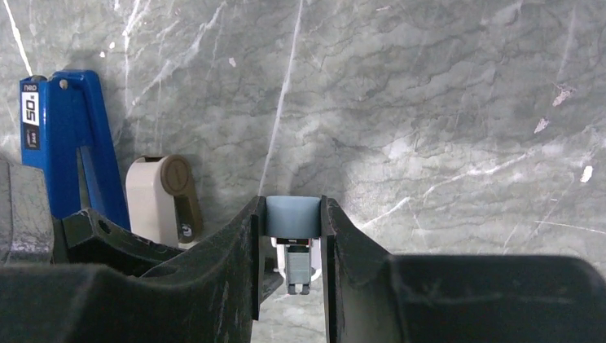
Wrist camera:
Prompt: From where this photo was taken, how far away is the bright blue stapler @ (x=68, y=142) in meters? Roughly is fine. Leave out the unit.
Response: 0.22

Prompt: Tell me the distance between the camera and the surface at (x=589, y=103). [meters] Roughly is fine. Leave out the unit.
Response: 0.15

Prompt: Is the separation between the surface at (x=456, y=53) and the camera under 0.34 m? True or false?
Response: true

